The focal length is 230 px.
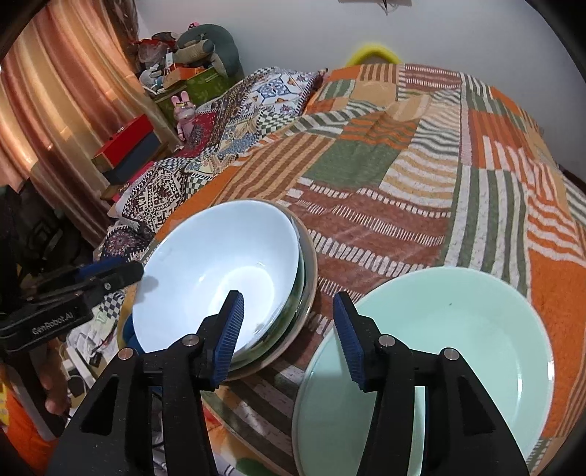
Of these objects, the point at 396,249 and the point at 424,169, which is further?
the point at 424,169

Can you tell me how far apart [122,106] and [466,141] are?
69.09 inches

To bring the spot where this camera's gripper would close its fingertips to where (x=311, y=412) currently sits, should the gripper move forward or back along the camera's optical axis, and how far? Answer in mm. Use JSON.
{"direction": "back", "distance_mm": 26}

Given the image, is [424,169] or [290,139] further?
[290,139]

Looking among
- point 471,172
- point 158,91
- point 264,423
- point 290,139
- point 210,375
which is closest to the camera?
point 210,375

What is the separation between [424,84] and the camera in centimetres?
42.5

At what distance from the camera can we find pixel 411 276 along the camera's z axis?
0.140 meters

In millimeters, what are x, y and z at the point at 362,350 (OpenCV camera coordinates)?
(27, 39, 72)

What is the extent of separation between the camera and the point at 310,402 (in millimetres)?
106

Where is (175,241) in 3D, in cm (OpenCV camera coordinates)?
(-10.4, -0.2, 19.4)

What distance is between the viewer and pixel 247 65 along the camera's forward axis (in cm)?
121.2

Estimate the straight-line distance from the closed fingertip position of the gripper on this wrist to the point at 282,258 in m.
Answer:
0.046

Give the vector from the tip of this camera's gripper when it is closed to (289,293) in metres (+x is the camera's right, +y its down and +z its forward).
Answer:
(0.000, -0.007, 0.000)

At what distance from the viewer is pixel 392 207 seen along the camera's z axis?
0.208 m

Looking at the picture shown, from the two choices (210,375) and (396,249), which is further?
(396,249)

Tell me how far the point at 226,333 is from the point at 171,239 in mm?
141

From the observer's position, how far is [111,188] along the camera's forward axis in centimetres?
75.8

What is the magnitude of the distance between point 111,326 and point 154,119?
4.590 ft

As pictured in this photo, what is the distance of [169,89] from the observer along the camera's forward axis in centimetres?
103.8

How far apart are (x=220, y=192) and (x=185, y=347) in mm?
294

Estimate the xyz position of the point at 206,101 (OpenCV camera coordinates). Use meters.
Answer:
(-0.508, -0.885, 1.148)

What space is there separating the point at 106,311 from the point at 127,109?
1384 millimetres

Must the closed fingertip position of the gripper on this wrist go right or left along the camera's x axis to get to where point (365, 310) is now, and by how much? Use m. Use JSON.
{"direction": "right", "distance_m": 0.049}

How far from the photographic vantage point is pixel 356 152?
28.4cm

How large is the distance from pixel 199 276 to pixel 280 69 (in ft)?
2.560

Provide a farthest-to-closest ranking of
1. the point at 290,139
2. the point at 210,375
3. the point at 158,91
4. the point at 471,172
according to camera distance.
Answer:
the point at 158,91, the point at 290,139, the point at 471,172, the point at 210,375

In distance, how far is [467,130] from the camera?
26.2cm
